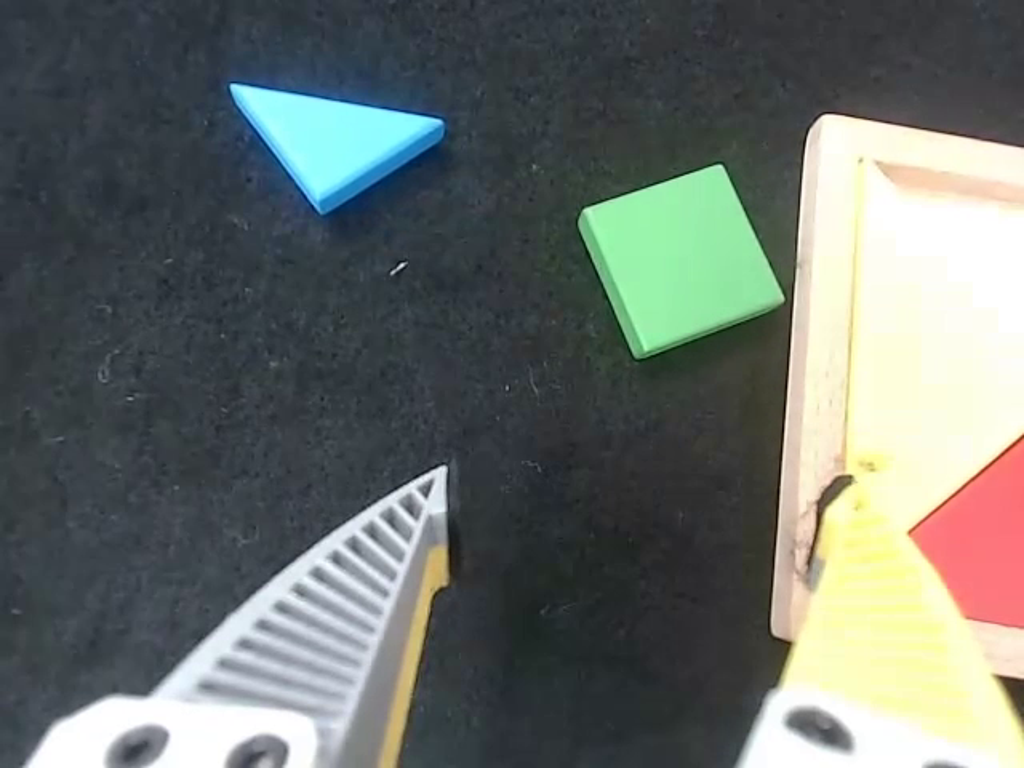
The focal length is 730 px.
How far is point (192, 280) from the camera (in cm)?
15.9
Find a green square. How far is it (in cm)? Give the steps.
Pixel: (680, 258)
Edge pixels: (603, 290), (752, 228)
Span in pixels = sqrt((752 - 603)^2 + (290 - 228)^2) = 161 px
Actual span: about 3.6 cm
Distance = focal length * actual span / span in pixels = 730 * 3.6 / 161 = 16.3 cm
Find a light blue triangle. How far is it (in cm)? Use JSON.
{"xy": [338, 135], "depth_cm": 16.2}
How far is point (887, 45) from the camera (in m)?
0.185
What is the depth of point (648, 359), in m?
0.162
